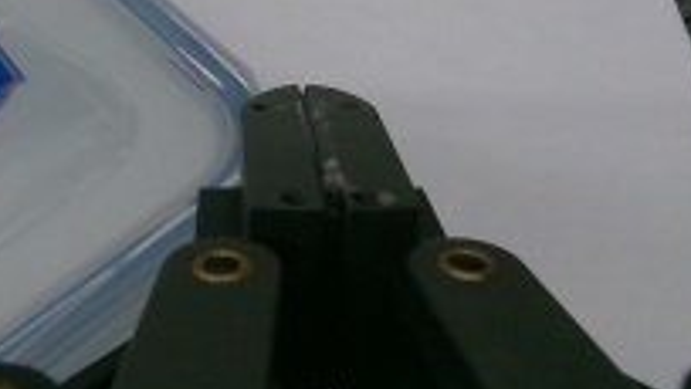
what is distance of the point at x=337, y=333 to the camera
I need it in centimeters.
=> Roughly 8.2 centimetres from the viewpoint.
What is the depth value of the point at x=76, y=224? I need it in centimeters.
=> About 16.3 centimetres from the camera.
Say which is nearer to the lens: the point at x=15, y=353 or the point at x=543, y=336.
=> The point at x=543, y=336 is the nearer one.
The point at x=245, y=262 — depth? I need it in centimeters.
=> That's 7.4 centimetres.
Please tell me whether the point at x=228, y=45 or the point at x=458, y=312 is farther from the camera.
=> Farther: the point at x=228, y=45
